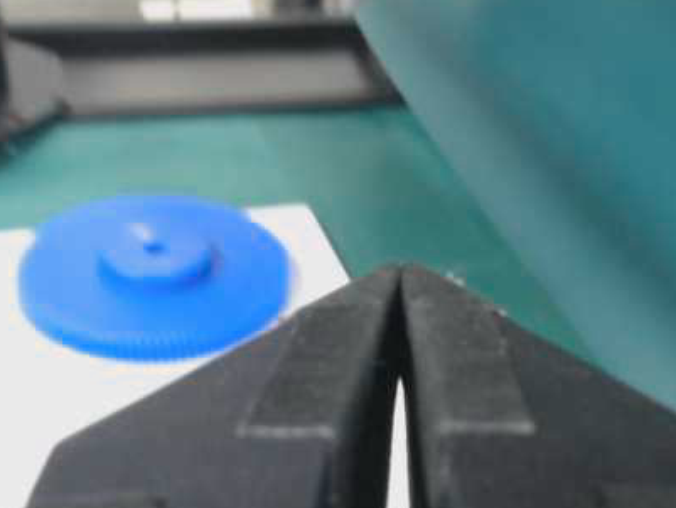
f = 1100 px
> Does the gap between the lens and the spot at x=294, y=248 exceed 30 centimeters? Return a boolean.
true
> The spot at x=135, y=377 — depth, in cm? Just the number.
55.4
> Which is further off, the spot at x=263, y=90 or the spot at x=343, y=183?
spot at x=263, y=90
> the spot at x=42, y=302 further than 100 centimeters from cam
Return a boolean.
false
> Estimate the distance between the camera and the spot at x=186, y=63. Give it in cm. Just the number.
88.3
